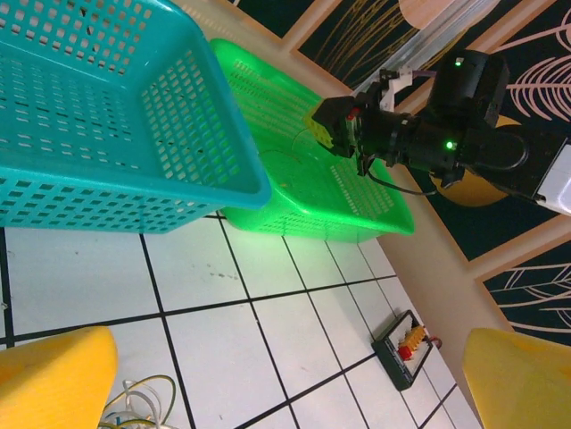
**How far does the black tray @ (398, 369) sit from the gripper fingertips? Roughly is fine.**
0.42 meters

